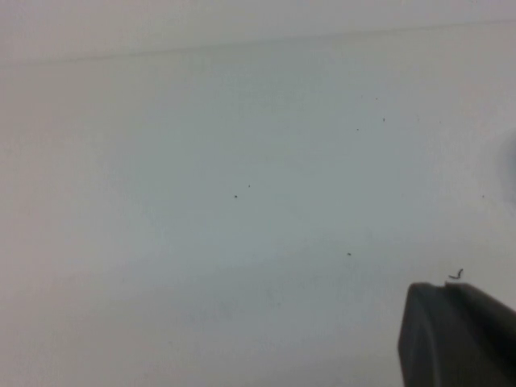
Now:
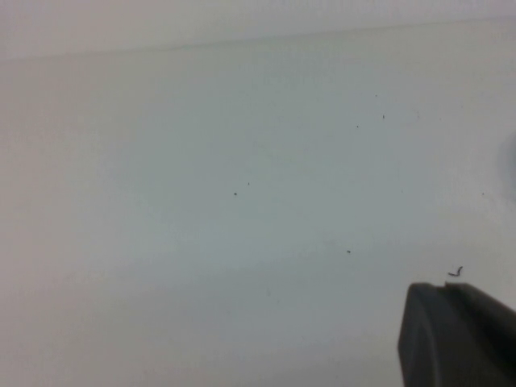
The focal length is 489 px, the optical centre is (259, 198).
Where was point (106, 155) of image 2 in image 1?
[106, 158]
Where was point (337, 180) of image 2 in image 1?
[337, 182]
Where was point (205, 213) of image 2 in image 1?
[206, 215]
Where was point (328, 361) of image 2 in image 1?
[329, 363]
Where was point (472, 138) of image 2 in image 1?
[472, 141]
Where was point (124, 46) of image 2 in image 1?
[124, 50]
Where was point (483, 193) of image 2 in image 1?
[483, 196]
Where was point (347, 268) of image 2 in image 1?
[347, 270]
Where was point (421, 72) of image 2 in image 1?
[420, 75]
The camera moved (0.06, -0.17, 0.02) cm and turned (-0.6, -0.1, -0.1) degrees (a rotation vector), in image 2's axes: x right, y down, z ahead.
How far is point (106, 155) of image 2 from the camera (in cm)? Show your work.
In image 1: (106, 158)
Lens distortion: small
Corrected for the turn = (106, 158) rotated by (0.6, 0.1, 0.1) degrees = (107, 153)
Disparity in y = 153 - 155 = -2 px, too small to triangulate
Depth ~ 41.7 cm
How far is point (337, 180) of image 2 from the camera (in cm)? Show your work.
In image 1: (337, 182)
Lens distortion: small
Corrected for the turn = (337, 182) rotated by (0.6, 0.1, 0.1) degrees = (338, 177)
Disparity in y = 177 - 180 = -3 px, too small to triangulate
Depth ~ 37.3 cm
